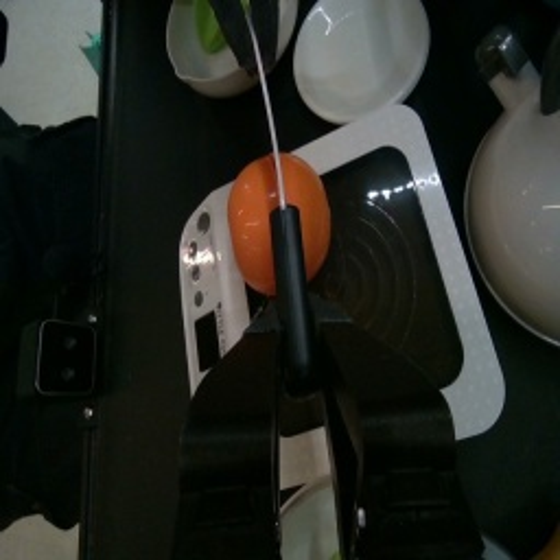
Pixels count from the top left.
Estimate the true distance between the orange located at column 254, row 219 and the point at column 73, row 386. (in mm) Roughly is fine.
201
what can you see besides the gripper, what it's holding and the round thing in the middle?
white bowls, a flat cooktop, a pale pan or pot
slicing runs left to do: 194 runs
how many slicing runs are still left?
there are 194 runs left to do.
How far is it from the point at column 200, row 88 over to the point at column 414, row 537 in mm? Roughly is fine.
283
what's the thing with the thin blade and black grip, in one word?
knife
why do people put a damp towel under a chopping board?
it keeps the board from sliding around while they chop.
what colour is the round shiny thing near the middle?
bright orange
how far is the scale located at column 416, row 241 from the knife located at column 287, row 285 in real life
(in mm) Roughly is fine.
112
